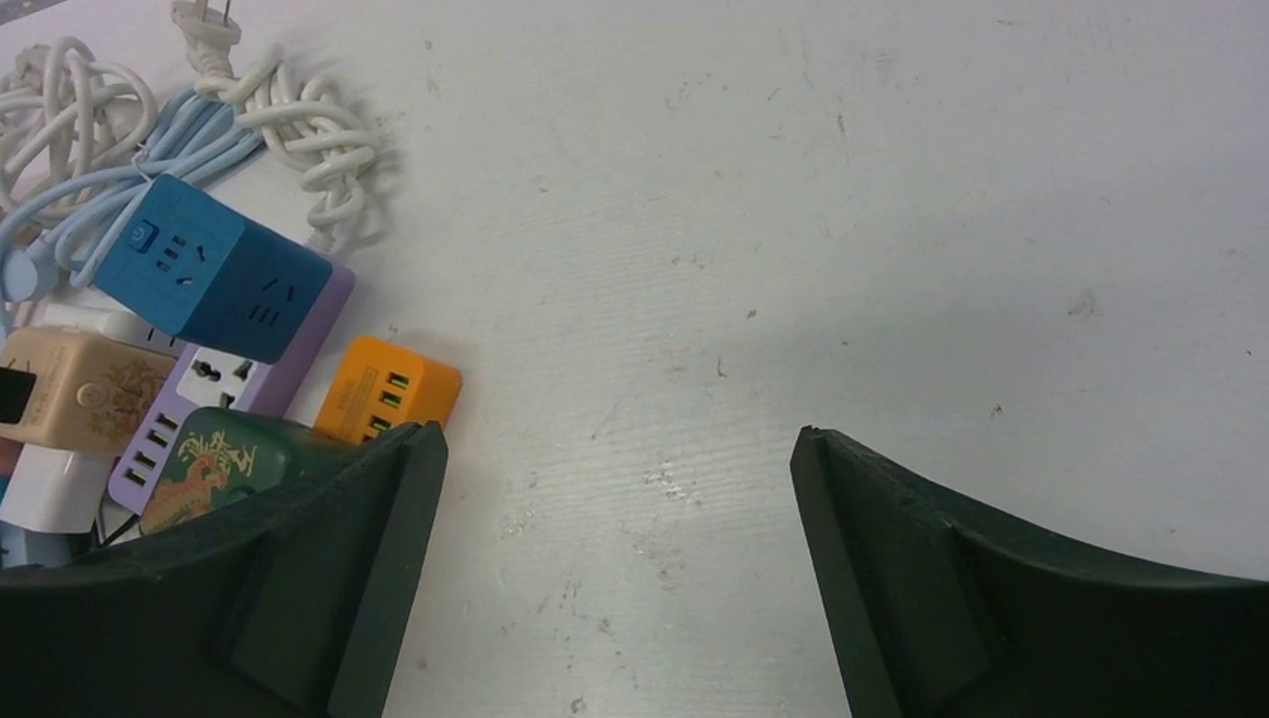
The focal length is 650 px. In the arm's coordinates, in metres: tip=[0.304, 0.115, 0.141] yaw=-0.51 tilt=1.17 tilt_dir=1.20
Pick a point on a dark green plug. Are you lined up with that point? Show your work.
Dark green plug: at (240, 452)
Going straight down, the gripper lands at: (721, 484)
Error right in the image ~ -0.166 m
Error up in the image ~ 0.008 m
Image right, in the arm's axes = (cos(yaw), sin(yaw)) = (cos(-0.51), sin(-0.51)) = (0.873, -0.488)
Image up, in the arm's axes = (-sin(yaw), cos(yaw)) = (0.488, 0.873)
Move = error right * image right + error up * image up = -0.166 * (0.873, -0.488) + 0.008 * (0.488, 0.873) = (-0.141, 0.088) m
Target = tip + move = (0.304, 0.115) + (-0.141, 0.088) = (0.163, 0.203) m
Length of the move = sqrt((-0.141)**2 + 0.088**2) = 0.166 m
Lined up (within 0.02 m)? 0.166 >= 0.02, so no
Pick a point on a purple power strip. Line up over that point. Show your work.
Purple power strip: at (271, 389)
Going straight down, the gripper lands at: (721, 484)
Error right in the image ~ -0.229 m
Error up in the image ~ 0.052 m
Image right, in the arm's axes = (cos(yaw), sin(yaw)) = (cos(-0.51), sin(-0.51)) = (0.873, -0.488)
Image up, in the arm's axes = (-sin(yaw), cos(yaw)) = (0.488, 0.873)
Move = error right * image right + error up * image up = -0.229 * (0.873, -0.488) + 0.052 * (0.488, 0.873) = (-0.175, 0.157) m
Target = tip + move = (0.304, 0.115) + (-0.175, 0.157) = (0.129, 0.272) m
Length of the move = sqrt((-0.175)**2 + 0.157**2) = 0.235 m
Lined up before moving (within 0.02 m)? 0.235 >= 0.02, so no
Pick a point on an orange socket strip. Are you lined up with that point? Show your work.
Orange socket strip: at (394, 388)
Going straight down, the gripper lands at: (721, 484)
Error right in the image ~ -0.145 m
Error up in the image ~ 0.044 m
Image right, in the arm's axes = (cos(yaw), sin(yaw)) = (cos(-0.51), sin(-0.51)) = (0.873, -0.488)
Image up, in the arm's axes = (-sin(yaw), cos(yaw)) = (0.488, 0.873)
Move = error right * image right + error up * image up = -0.145 * (0.873, -0.488) + 0.044 * (0.488, 0.873) = (-0.105, 0.109) m
Target = tip + move = (0.304, 0.115) + (-0.105, 0.109) = (0.199, 0.224) m
Length of the move = sqrt((-0.105)**2 + 0.109**2) = 0.151 m
Lined up (within 0.02 m)? 0.151 >= 0.02, so no
